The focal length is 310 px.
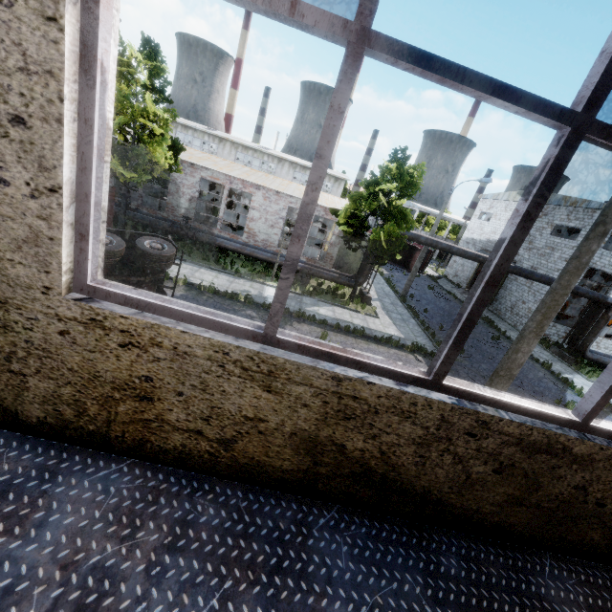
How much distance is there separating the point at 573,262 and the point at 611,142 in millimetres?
6281

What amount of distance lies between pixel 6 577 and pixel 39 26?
2.03 metres

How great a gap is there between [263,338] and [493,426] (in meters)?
1.33

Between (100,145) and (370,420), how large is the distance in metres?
1.79

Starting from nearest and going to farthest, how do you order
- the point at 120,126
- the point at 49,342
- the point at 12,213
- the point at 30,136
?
1. the point at 30,136
2. the point at 12,213
3. the point at 49,342
4. the point at 120,126

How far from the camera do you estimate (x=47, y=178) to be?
47.6 inches

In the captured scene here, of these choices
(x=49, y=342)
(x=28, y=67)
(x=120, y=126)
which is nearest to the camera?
(x=28, y=67)

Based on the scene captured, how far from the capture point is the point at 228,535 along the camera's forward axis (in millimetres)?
1561

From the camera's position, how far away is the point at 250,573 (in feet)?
4.75

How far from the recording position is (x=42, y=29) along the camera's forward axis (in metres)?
1.03

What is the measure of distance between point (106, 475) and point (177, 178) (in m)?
23.1

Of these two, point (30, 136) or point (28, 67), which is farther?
point (30, 136)

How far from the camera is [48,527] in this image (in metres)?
1.37

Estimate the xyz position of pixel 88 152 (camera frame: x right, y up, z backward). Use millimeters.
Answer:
(-878, 620, -1235)

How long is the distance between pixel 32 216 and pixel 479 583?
2901 mm

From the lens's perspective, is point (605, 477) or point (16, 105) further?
point (605, 477)

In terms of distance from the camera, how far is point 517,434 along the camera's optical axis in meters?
1.67

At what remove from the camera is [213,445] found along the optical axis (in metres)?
1.72

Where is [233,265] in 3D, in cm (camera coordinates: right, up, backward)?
(-462, 260, -1959)

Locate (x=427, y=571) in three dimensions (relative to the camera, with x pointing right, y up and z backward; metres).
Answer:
(0.68, -1.48, -1.70)

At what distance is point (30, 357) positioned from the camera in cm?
152

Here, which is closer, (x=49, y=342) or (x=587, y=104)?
(x=587, y=104)

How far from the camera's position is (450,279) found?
134ft
